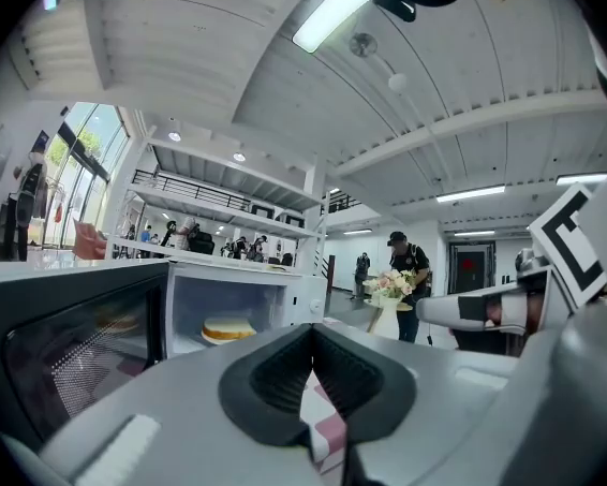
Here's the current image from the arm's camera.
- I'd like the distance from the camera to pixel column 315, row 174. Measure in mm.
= 2436
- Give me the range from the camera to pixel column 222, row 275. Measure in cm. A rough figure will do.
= 35
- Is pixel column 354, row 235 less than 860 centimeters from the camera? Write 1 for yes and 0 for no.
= 1
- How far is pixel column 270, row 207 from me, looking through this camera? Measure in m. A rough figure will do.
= 1.74
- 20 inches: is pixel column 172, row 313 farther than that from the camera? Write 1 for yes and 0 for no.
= 0
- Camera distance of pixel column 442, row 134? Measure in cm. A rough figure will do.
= 129
